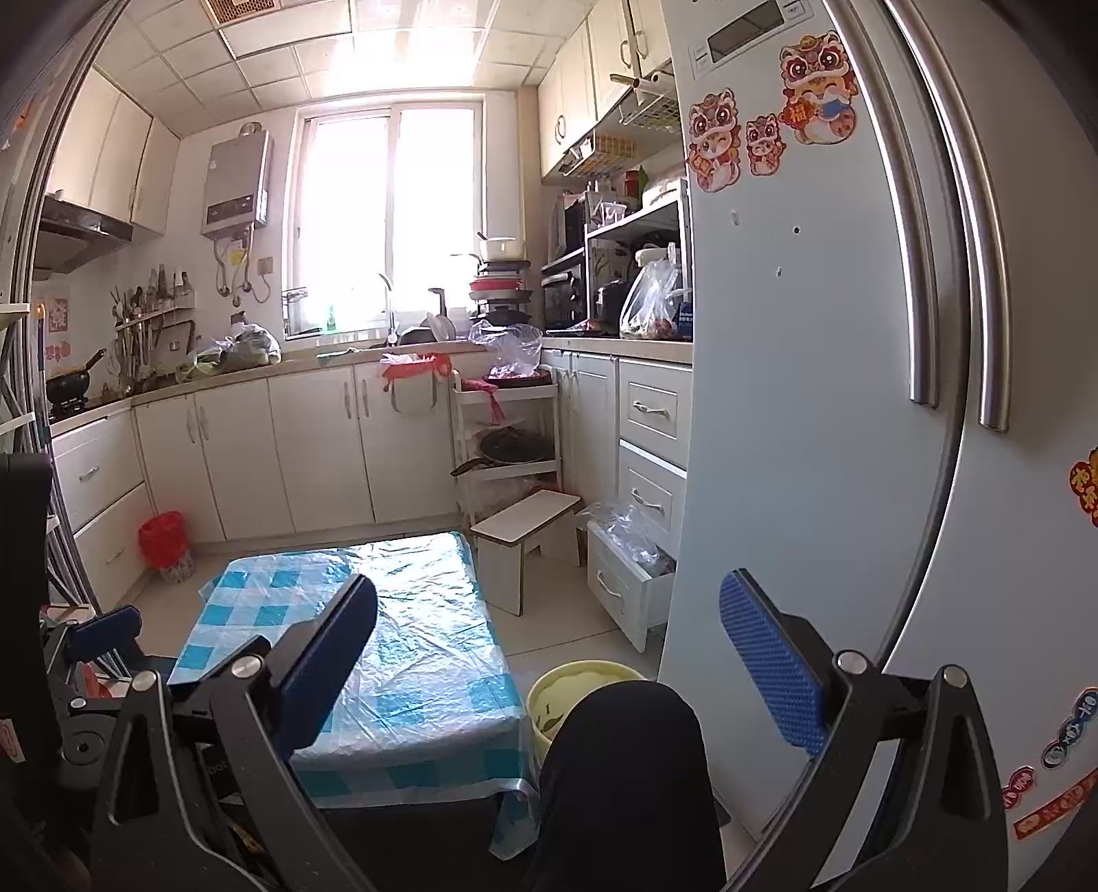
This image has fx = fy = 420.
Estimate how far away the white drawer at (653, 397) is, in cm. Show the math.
True size: about 20.8 cm
Edges: (652, 453), (655, 364)
Size in pixels = sqrt((655 - 652)^2 + (453 - 364)^2) = 89 px
Distance from the camera = focal length * true size / size in pixels = 420 * 20.8 / 89 = 98.2 cm
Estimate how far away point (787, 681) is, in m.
0.073
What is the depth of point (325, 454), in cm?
152.6
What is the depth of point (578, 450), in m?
1.420
